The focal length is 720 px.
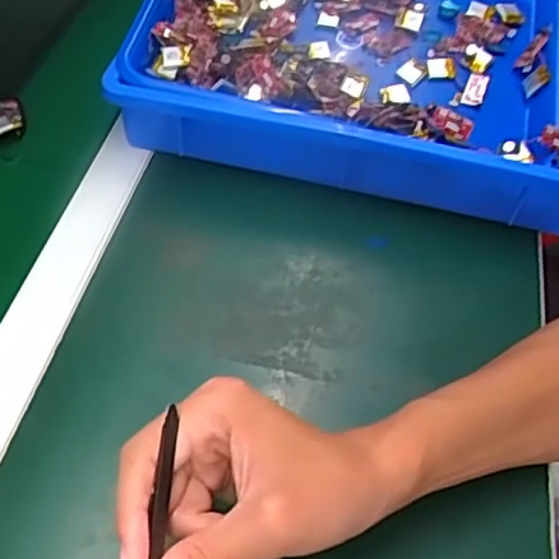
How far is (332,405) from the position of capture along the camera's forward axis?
439 millimetres

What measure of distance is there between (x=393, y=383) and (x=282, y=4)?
33.9 centimetres

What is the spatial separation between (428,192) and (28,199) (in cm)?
30.2

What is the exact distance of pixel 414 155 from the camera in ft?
1.657

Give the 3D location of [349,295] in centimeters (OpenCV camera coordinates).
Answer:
(4.7, 1.1, 49.8)

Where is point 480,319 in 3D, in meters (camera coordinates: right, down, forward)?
(0.133, 0.026, 0.494)

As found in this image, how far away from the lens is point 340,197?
555 millimetres

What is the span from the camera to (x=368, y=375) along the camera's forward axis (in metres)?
0.455

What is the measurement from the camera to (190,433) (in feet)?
1.009

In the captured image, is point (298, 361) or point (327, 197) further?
point (327, 197)

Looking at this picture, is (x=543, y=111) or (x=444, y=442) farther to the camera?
(x=543, y=111)

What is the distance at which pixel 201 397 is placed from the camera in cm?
31.5

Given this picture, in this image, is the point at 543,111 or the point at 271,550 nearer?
the point at 271,550

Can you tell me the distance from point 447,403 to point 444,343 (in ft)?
0.388

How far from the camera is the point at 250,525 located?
0.292m

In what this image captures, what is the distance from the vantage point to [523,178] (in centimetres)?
49.7

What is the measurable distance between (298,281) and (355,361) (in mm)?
69

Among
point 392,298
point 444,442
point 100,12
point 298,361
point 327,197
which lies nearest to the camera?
point 444,442

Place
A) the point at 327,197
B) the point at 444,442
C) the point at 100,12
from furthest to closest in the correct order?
1. the point at 100,12
2. the point at 327,197
3. the point at 444,442

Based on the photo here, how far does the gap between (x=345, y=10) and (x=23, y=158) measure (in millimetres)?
296

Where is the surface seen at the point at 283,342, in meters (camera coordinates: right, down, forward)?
(0.002, 0.040, 0.461)

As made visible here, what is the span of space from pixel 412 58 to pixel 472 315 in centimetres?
22.4

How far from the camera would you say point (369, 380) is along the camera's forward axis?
45.3 cm
